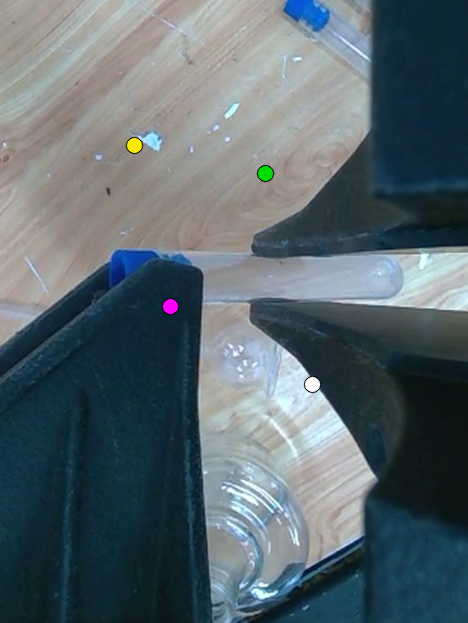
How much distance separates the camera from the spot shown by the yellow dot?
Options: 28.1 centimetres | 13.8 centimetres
28.1 centimetres

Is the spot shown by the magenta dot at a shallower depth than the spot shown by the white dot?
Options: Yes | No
Yes

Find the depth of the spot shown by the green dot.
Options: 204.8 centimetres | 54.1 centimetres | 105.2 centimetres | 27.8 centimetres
27.8 centimetres

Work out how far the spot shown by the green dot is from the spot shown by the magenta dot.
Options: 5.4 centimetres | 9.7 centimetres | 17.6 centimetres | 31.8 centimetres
17.6 centimetres

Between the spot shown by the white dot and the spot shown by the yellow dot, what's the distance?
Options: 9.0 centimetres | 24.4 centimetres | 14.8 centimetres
14.8 centimetres

